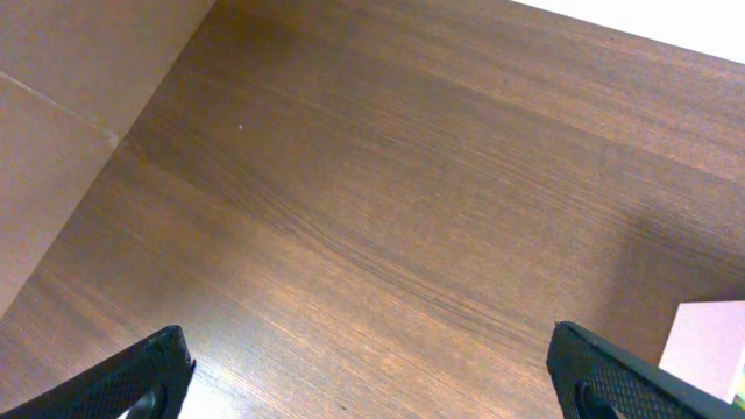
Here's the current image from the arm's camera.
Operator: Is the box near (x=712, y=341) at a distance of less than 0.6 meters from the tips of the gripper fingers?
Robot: Yes.
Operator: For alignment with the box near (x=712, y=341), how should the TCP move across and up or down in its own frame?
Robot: 0.287 meters to the right / 0.166 meters down.
